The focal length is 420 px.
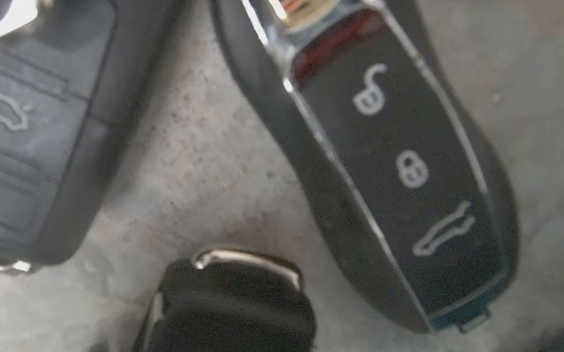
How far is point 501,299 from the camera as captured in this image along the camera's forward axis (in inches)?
4.57

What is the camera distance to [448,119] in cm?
7.1

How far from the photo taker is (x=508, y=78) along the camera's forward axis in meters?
0.09

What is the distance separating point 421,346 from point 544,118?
5.7cm

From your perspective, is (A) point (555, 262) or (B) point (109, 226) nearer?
(B) point (109, 226)

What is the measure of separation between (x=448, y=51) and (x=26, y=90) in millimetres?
77

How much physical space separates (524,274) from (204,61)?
3.54 inches

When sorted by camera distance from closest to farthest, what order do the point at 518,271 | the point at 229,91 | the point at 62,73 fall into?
the point at 62,73, the point at 229,91, the point at 518,271

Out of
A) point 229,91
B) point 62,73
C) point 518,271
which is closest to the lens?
point 62,73

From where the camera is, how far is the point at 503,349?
0.12 metres

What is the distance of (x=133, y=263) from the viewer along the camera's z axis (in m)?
0.09

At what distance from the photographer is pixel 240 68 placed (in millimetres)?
66

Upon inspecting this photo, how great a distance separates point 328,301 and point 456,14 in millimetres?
64

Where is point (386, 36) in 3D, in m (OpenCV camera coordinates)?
(0.015, -0.020, 0.065)

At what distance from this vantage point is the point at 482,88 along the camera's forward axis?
0.09 m

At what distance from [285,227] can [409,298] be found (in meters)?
0.03

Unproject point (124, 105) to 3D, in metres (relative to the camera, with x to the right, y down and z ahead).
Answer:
(-0.024, -0.010, 0.059)

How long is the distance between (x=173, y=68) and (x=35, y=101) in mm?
27

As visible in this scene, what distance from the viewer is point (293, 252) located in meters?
0.10

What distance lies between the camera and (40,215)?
0.06 meters

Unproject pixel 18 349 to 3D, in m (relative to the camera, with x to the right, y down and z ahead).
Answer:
(-0.061, 0.037, 0.091)

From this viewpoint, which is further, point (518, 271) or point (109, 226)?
point (518, 271)

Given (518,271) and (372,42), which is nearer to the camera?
(372,42)
